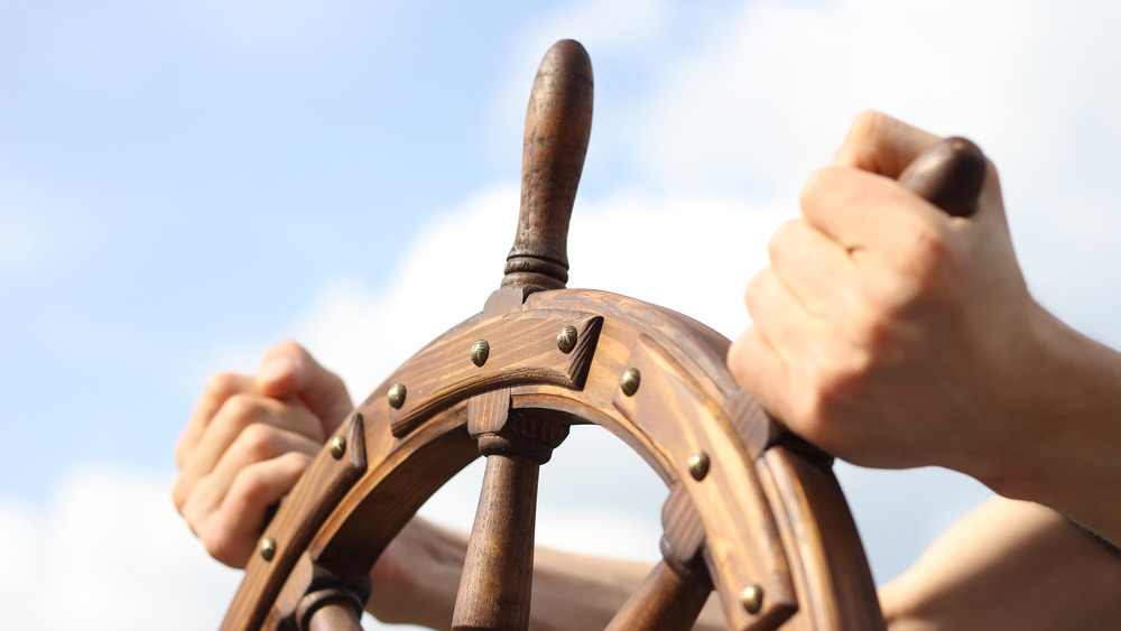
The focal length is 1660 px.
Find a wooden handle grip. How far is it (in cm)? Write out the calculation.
Location: (552, 167)
Endpoints: (534, 284), (570, 39)
Span in the image = √((570 − 534)² + (284 − 39)²) = 248 px
Real span ≈ 13.5 cm
Distance = focal length × real span / span in the image = 1660 × 13.5 / 248 = 90.4 cm
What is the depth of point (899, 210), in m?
0.643
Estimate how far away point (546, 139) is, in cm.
90.5
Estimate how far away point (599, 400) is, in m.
0.800
